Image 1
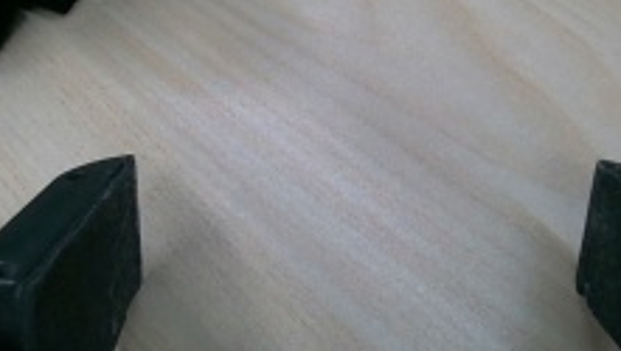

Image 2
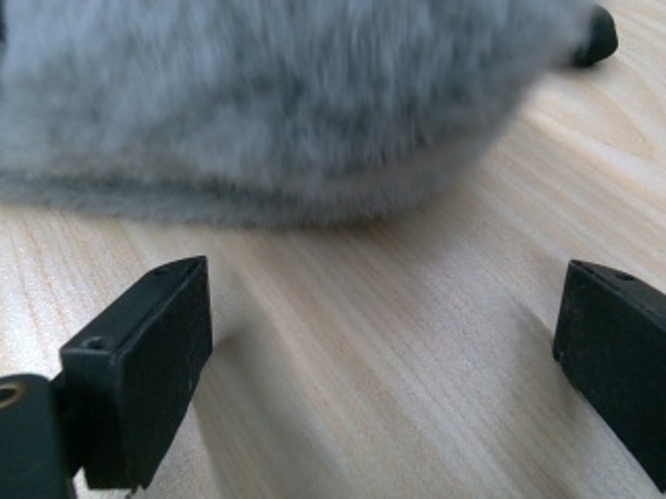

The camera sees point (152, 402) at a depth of 6.6 cm.
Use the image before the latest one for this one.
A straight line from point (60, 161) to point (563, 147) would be 9.7 cm long.
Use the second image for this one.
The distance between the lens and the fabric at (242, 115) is 8.9 cm.
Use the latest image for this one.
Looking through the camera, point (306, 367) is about 10.1 cm away.
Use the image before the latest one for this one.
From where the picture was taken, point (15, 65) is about 12.5 cm away.
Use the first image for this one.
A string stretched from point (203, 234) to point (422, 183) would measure 4.1 cm.
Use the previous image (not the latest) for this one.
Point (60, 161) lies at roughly 11.5 cm from the camera.
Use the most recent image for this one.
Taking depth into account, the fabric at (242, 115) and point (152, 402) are 5.5 cm apart.
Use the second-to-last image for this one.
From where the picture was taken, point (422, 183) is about 11.5 cm away.
